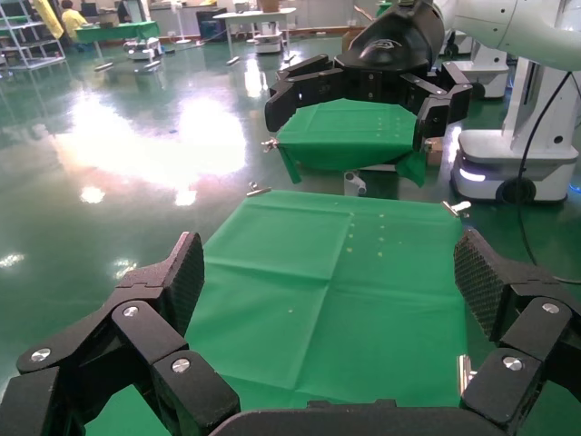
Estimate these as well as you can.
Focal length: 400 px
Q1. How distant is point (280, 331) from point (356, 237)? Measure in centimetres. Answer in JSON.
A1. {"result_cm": 35.3}

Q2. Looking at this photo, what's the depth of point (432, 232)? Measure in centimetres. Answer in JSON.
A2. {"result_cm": 101.5}

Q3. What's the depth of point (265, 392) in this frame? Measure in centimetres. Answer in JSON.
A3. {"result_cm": 63.1}

